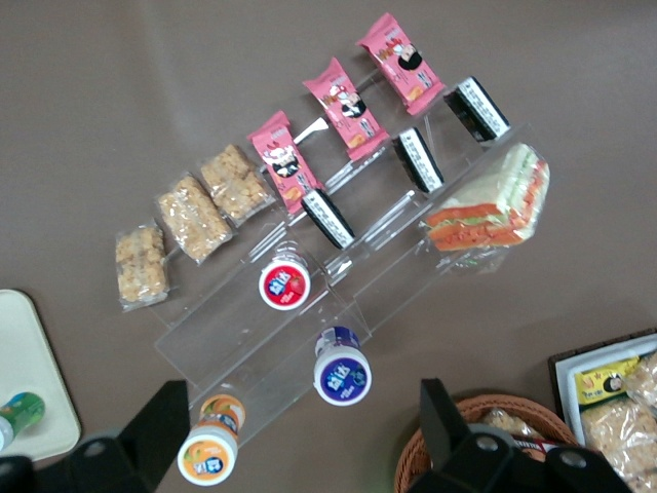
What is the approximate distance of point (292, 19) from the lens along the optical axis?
0.545 metres

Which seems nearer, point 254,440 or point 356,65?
point 356,65

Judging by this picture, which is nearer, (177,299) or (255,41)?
(255,41)

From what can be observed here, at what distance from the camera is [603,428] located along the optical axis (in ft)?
1.900

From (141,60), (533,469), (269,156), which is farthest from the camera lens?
(141,60)

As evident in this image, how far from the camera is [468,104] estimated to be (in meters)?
0.425

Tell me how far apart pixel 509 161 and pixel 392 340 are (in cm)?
33.1

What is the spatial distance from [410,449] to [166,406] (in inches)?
22.46

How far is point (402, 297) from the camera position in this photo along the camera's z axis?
1.976ft

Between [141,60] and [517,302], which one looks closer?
[141,60]

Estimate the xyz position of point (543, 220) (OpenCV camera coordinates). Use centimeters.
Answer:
(31.9, -4.0, 59.6)

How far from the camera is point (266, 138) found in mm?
503

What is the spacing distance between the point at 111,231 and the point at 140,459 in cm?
54.8

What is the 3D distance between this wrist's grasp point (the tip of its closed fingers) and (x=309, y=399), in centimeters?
50.0

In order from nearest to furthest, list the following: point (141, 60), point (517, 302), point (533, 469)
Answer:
point (533, 469)
point (141, 60)
point (517, 302)

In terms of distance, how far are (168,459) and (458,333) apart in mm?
555

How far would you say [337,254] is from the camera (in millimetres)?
580

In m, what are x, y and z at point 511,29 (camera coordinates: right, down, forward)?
(0.254, -0.310, 0.558)

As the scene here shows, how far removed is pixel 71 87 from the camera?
54.5 cm

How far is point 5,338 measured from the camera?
58.4 centimetres

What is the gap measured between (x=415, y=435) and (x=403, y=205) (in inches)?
13.86

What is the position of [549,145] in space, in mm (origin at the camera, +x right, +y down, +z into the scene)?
(320, -150, 581)

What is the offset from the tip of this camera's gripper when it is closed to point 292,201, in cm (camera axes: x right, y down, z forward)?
(-4.4, -11.2, 36.5)

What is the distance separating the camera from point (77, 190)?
0.564 meters

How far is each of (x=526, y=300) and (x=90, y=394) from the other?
68.9 centimetres

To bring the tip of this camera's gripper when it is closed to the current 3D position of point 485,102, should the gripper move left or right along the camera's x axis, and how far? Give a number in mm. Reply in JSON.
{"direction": "right", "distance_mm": 172}

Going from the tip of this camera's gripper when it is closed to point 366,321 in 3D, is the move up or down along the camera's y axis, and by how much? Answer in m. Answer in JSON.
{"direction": "down", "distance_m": 0.062}
